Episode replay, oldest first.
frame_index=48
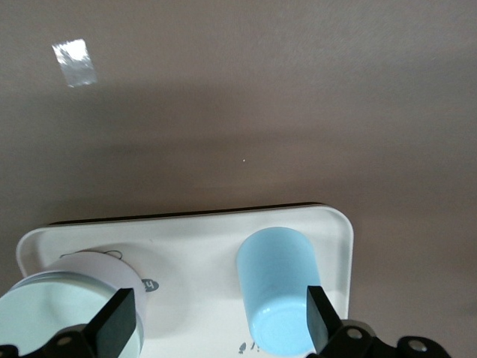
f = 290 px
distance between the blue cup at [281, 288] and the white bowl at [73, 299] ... 16.0cm
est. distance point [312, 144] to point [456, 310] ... 25.4cm
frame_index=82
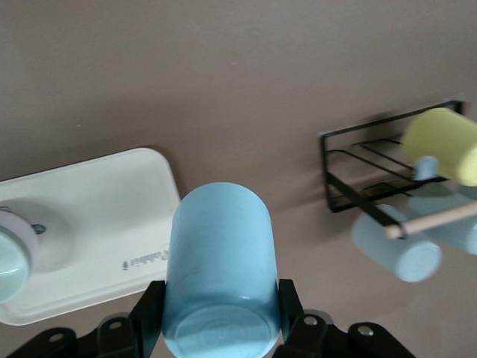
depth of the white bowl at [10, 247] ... 34.0cm
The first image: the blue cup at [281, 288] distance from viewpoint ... 21.1cm
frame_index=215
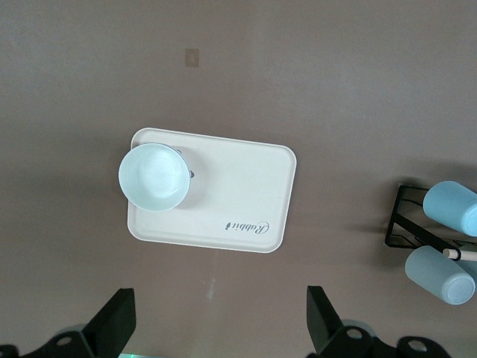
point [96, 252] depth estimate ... 58.2cm
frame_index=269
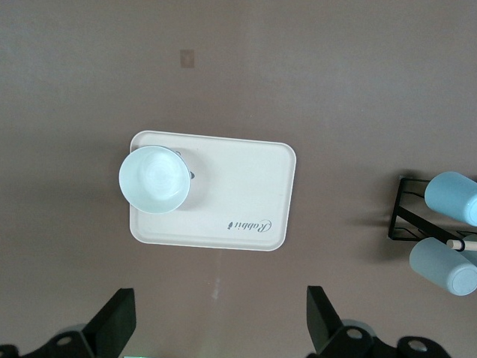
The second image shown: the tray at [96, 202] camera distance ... 40.0cm
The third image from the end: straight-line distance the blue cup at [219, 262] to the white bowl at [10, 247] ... 33.1cm
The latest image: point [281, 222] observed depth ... 58.3cm
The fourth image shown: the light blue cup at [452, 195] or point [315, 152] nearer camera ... the light blue cup at [452, 195]
